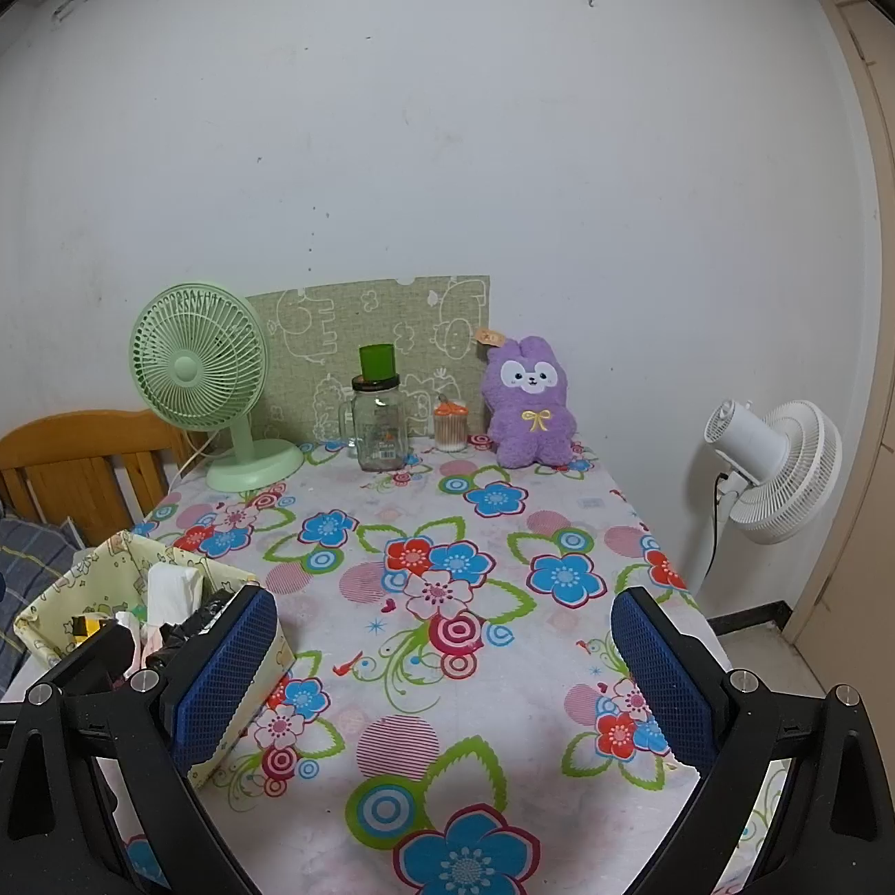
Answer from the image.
Prompt: Suppose the purple plush toy and the white floor fan switched positions. On which side of the white floor fan would the purple plush toy then be, left or right?
Response: right

Prompt: Would pulling the white floor fan toward the purple plush toy mean dragging it to the left in the image?
Response: yes

Prompt: Would someone who claims the fabric box at <107, 582> lies right of the image centre be mistaken?
Response: yes

